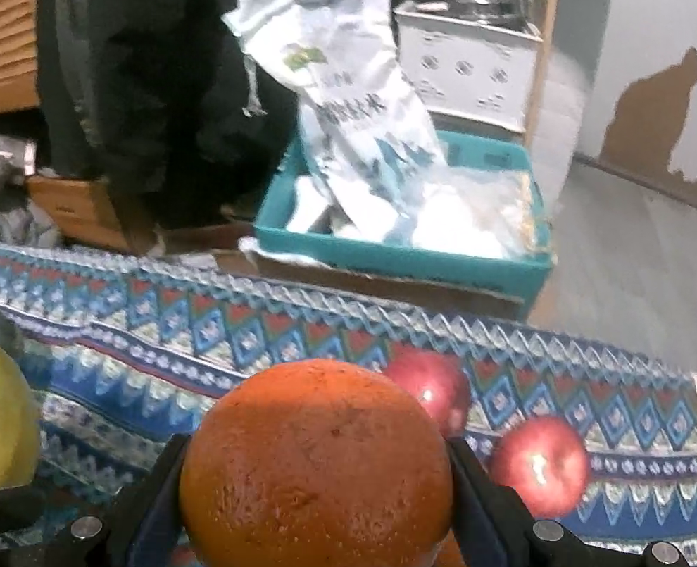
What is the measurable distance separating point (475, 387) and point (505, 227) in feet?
0.73

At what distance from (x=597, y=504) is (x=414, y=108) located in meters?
0.53

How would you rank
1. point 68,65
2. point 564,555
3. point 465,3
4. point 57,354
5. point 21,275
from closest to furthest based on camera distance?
point 564,555 < point 57,354 < point 21,275 < point 68,65 < point 465,3

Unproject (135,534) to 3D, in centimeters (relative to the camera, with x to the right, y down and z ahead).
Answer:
(-4.0, 4.6, 6.4)

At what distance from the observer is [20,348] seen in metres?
0.29

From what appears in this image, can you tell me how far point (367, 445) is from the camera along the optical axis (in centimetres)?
8.2

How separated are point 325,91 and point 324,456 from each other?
470mm

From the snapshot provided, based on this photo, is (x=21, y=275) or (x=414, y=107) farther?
(x=414, y=107)

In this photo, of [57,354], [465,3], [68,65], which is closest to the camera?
[57,354]

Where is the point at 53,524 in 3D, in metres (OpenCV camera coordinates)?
(-0.213, 0.169, 0.223)

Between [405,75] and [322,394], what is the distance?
0.65m

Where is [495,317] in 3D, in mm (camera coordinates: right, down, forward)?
(180, 38, 510)

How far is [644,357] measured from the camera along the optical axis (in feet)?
1.09

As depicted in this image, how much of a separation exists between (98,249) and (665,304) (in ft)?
4.82

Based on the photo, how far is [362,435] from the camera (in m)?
0.08

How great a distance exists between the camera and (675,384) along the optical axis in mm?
304

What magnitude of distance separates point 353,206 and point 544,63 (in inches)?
15.04

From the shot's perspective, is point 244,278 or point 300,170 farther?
point 300,170

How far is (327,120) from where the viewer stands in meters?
0.49

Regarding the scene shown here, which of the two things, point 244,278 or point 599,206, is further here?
point 599,206

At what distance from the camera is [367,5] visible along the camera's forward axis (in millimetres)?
492

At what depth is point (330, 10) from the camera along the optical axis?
0.47m

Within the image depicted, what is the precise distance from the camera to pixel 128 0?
412mm
